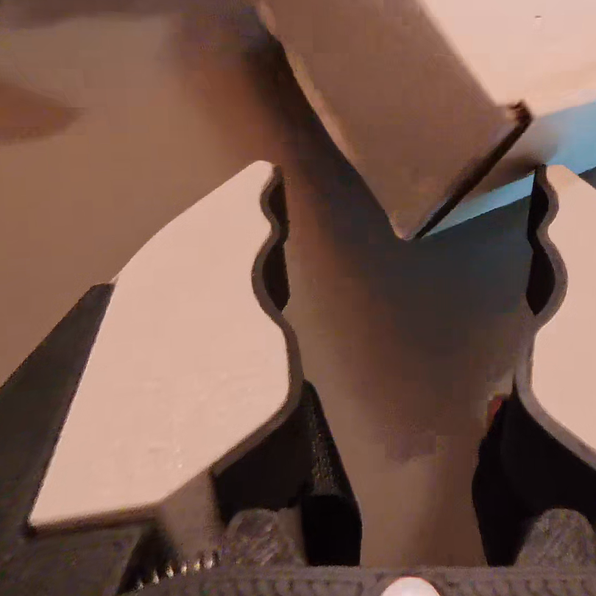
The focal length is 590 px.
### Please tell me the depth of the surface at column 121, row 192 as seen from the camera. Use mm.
The camera is 207 millimetres from the surface at column 121, row 192.

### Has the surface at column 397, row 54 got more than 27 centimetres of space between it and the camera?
Nope.

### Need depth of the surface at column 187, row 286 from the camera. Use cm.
Roughly 9.6 centimetres.

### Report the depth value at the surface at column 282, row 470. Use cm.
I'd estimate 7.9 centimetres.

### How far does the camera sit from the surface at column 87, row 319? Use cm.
The surface at column 87, row 319 sits about 9.3 centimetres away.

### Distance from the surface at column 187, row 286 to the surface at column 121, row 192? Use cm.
About 12.3 centimetres apart.

